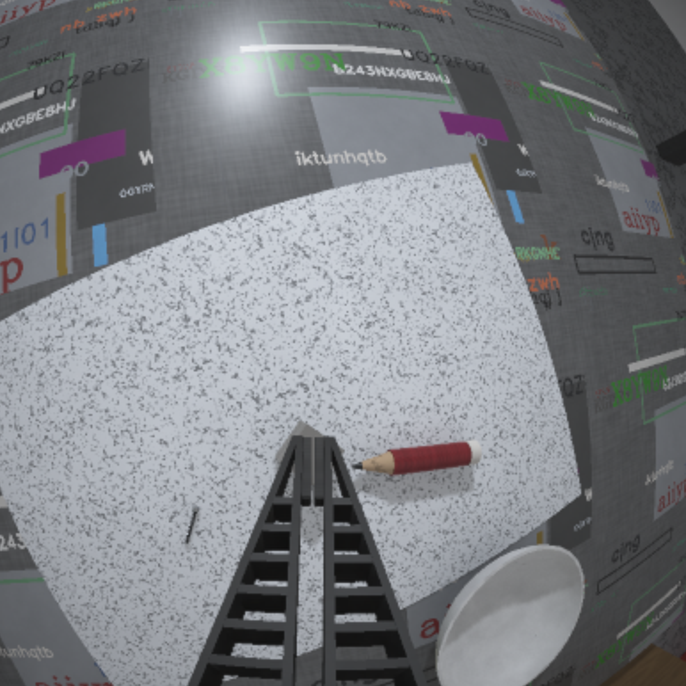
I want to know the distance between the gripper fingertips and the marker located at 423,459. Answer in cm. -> 17.5 cm
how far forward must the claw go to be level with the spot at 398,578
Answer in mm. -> 41 mm
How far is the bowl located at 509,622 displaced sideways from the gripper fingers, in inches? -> Right 7.4 in
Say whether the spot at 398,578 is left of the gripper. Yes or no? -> No
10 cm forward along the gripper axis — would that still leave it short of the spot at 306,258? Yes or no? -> Yes
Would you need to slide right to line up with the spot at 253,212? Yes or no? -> No
